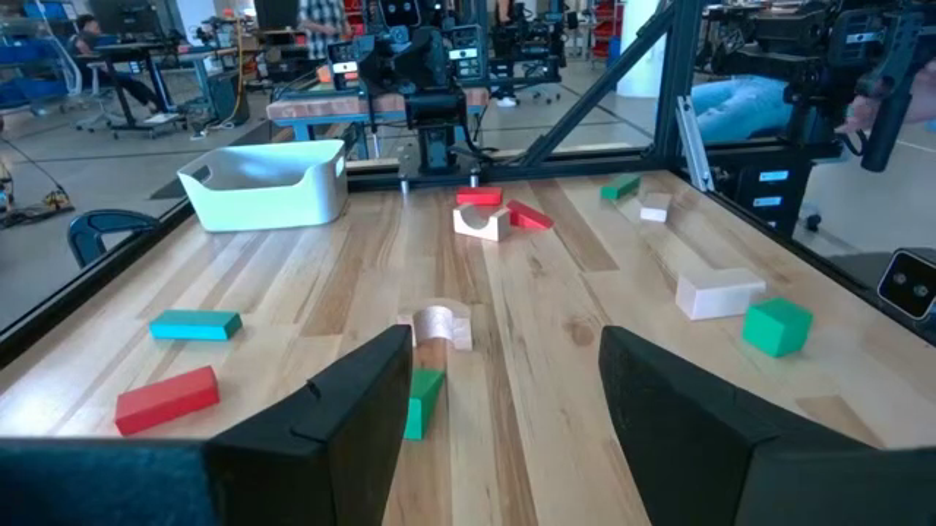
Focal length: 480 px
What lateral and vertical jog brings the TCP onto the line toward the red block near (180, 395) in millimetres? A rough figure will do. Use a full sentence.
Relative to where the gripper currently aims, the red block near (180, 395) lies 214 mm left and 141 mm down.

Test item: indicate whether the wood block near (717, 292) is located left or right of the gripper. Use a full sentence.
Relative to the end effector, the wood block near (717, 292) falls on the right.

Which direction and how far sideways to align the fingertips with the green block near (778, 320) in millimetres? A rough figure will do. Use a full sentence.
In the left-right direction, the green block near (778, 320) is displaced from the claw by 214 mm right.

Would the wood block near (717, 292) remain out ahead of the end effector after it moves 500 mm forward? Yes or no?
no

